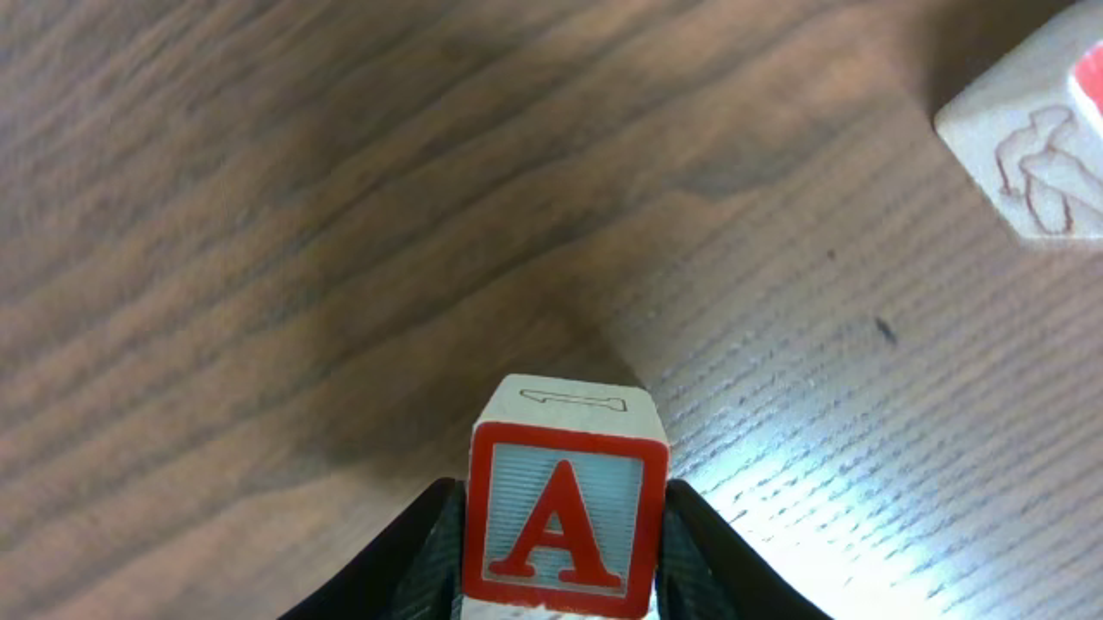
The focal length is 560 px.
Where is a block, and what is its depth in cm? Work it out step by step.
Pixel: (569, 438)
Edge pixels: (470, 484), (662, 506)
Span in the image = √((662 − 470)² + (506 − 484)²) = 193 px
True span ≈ 2.9 cm
Depth = focal length × true span / span in the image = 560 × 2.9 / 193 = 8.4 cm
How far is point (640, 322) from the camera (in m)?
0.111
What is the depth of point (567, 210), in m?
0.109
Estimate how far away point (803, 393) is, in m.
0.111
